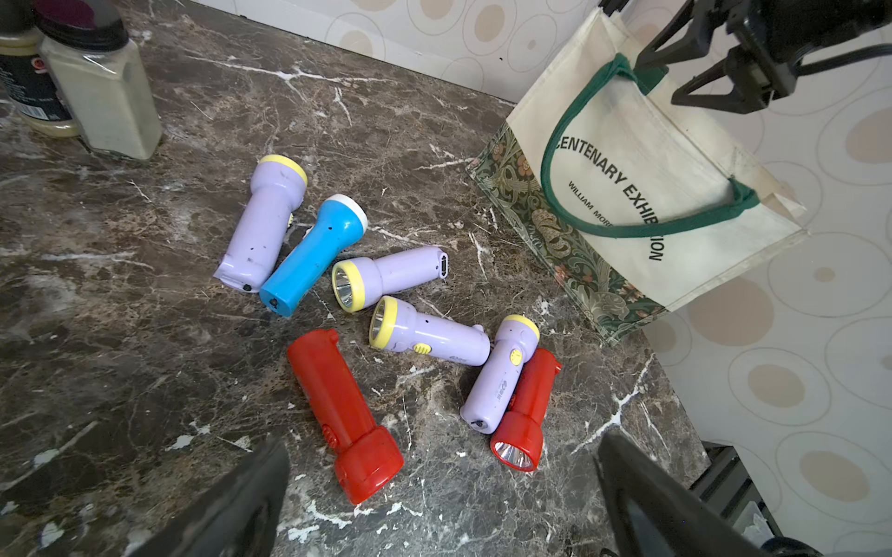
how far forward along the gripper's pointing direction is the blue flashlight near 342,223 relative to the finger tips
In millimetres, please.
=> 223 millimetres
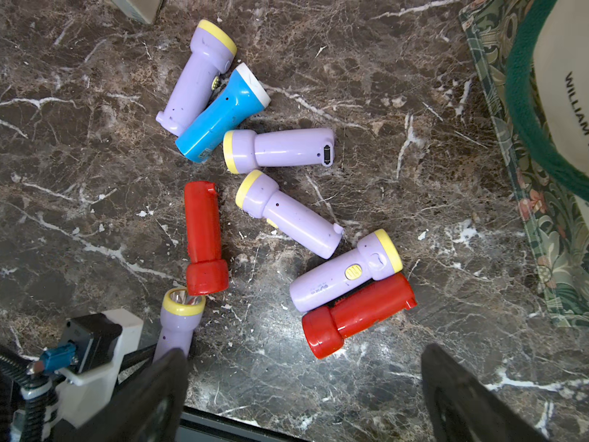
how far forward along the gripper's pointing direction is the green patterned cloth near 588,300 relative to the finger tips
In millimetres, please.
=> 115 millimetres
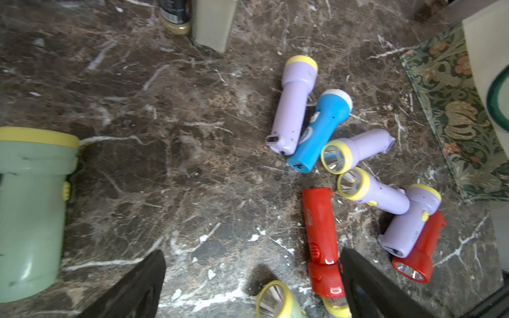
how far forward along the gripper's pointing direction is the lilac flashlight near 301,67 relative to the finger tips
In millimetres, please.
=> 191 millimetres
